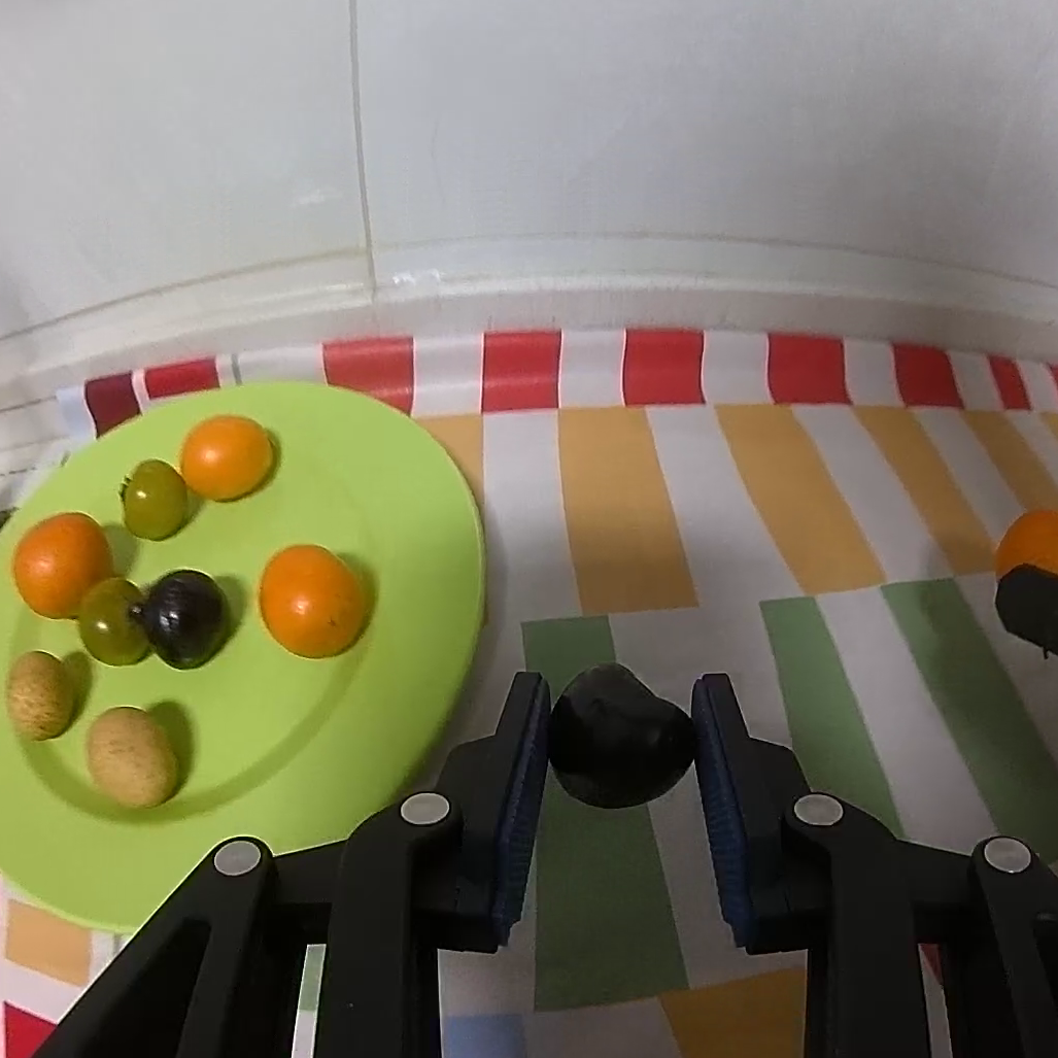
### Is the left half of the image free of the orange at (x=1056, y=548)?
yes

### If I tell someone standing where the camera is to look left of the orange at (x=1056, y=548) to find the dark plum at (x=620, y=751), is that correct advice?
yes

